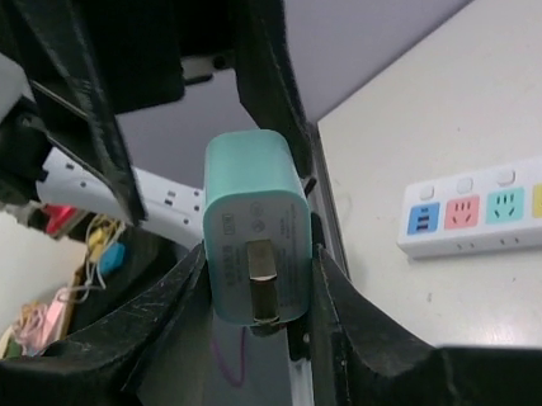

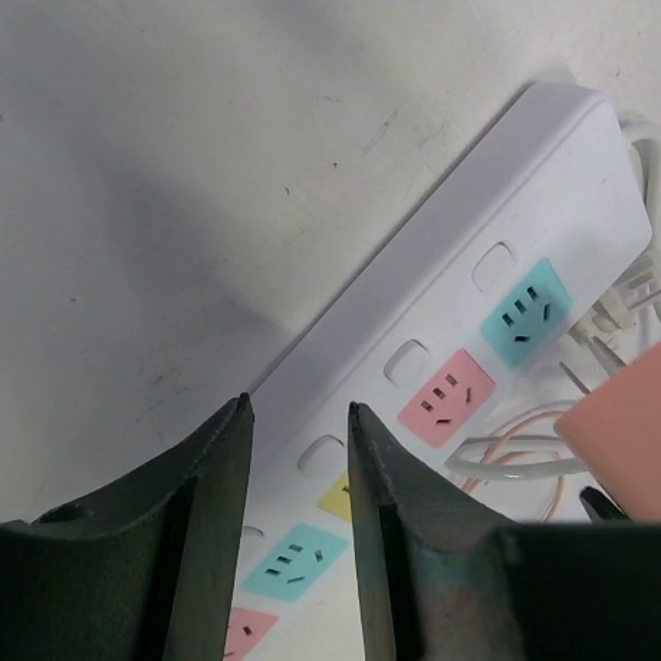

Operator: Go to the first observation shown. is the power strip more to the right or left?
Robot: right
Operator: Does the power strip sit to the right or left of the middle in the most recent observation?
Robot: right
